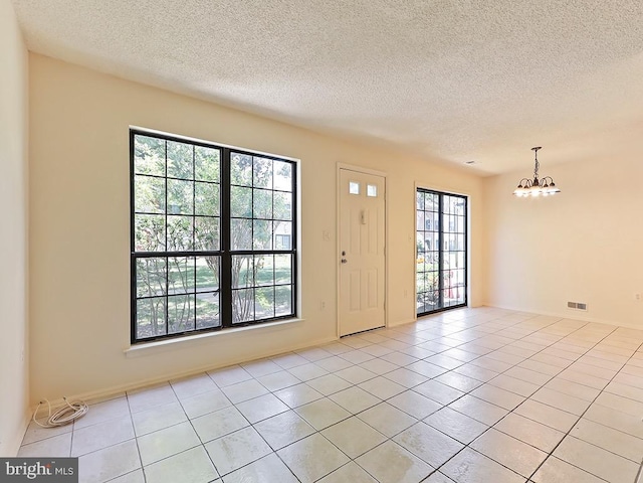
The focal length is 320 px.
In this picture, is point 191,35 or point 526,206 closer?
point 191,35

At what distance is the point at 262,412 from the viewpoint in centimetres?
231

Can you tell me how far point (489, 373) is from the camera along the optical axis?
117 inches

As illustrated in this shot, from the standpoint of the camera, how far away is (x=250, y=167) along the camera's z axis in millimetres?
3424

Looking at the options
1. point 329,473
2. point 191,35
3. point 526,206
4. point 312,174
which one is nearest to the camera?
point 329,473

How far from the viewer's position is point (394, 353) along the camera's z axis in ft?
11.6

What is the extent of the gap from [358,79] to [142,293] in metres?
2.58

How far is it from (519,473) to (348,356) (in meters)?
1.90

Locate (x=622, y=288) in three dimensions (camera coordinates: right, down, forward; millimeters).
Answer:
(4411, 685, 4668)

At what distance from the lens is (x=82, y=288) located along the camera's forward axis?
8.08ft

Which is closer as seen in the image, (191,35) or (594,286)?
(191,35)

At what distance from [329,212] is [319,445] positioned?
102 inches

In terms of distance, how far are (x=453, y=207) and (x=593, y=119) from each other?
8.99 feet

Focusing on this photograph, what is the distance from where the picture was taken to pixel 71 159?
2412 millimetres

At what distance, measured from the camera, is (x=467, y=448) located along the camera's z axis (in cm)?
191

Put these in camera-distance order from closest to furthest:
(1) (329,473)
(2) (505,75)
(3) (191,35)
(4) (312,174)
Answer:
(1) (329,473)
(3) (191,35)
(2) (505,75)
(4) (312,174)

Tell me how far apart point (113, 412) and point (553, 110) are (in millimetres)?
4600

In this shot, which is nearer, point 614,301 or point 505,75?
point 505,75

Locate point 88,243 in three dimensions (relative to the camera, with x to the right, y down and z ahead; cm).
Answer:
(-181, 1, 248)

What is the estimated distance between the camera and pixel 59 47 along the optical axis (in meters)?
2.21

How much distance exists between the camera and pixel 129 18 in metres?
1.92

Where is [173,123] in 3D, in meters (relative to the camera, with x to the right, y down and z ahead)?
(-1.33, -1.06, 2.87)

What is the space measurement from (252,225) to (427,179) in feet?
10.5
